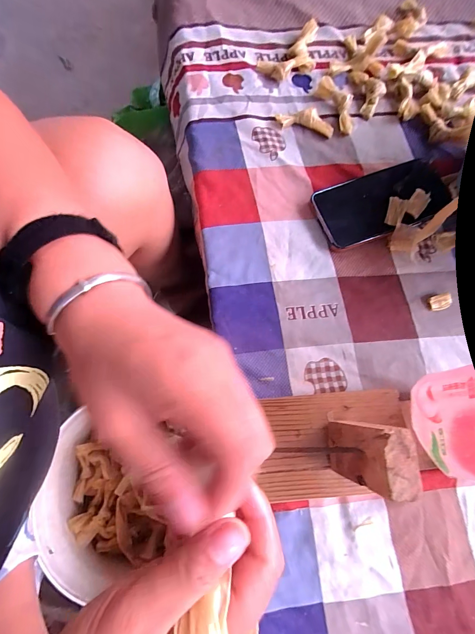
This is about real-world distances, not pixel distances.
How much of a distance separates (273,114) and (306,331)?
0.990ft

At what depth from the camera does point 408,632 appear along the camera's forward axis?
0.923ft

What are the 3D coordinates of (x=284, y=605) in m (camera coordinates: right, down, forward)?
(0.042, 0.256, 0.284)

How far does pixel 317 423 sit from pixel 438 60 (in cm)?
55.0

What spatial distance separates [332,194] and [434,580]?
404 millimetres

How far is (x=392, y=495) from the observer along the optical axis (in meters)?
0.192

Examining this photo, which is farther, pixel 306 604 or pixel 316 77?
pixel 316 77

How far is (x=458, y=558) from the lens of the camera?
29.8cm

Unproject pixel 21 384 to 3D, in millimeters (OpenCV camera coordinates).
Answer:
(-132, 41, 196)

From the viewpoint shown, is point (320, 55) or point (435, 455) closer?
point (435, 455)

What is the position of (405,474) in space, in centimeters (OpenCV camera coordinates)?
(10.2, 9.6, 19.5)

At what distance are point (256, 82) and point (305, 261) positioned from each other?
0.281 meters

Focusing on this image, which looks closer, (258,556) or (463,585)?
(258,556)

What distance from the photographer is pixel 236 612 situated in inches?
5.74

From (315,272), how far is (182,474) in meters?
0.282

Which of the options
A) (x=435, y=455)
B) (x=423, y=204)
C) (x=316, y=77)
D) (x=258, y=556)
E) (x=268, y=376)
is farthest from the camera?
(x=316, y=77)

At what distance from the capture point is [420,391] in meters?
0.293

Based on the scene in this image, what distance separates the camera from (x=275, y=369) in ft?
1.113

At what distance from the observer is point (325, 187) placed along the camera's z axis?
389 millimetres

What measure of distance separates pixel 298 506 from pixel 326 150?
41.8cm

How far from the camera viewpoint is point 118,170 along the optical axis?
288 mm

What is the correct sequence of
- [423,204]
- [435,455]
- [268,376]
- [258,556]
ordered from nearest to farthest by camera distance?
[258,556]
[435,455]
[268,376]
[423,204]

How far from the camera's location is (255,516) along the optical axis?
0.540 feet
